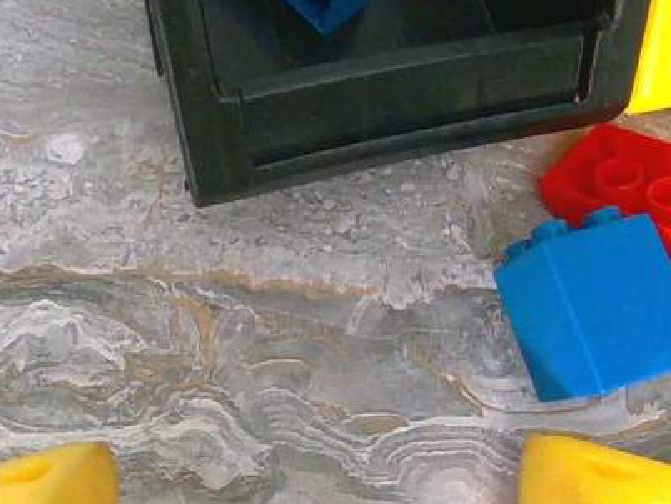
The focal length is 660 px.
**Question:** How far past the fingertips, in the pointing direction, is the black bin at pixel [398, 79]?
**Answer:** ~8.9 cm

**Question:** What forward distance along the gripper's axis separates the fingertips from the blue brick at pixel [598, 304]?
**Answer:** ~6.6 cm

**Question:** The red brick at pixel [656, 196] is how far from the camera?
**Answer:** ~18.1 cm

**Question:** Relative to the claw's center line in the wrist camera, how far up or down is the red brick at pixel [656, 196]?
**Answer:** 0.2 cm up

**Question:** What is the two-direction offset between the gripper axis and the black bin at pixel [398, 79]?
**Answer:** 2.0 cm to the right; 3.6 cm up

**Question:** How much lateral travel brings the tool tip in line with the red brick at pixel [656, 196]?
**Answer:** 9.5 cm to the right

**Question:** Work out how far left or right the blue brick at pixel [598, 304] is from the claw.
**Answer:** 6.8 cm to the right

